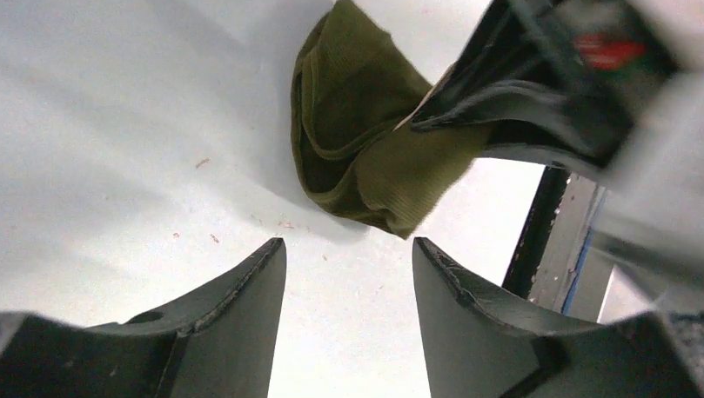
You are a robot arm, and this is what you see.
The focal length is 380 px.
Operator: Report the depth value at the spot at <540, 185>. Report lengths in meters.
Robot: Approximately 0.330 m
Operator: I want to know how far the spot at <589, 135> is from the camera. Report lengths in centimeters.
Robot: Approximately 10.3 cm
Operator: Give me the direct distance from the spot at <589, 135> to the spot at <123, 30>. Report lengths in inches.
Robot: Approximately 7.2 in
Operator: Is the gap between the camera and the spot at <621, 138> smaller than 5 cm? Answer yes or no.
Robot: No
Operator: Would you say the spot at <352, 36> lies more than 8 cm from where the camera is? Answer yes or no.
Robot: Yes
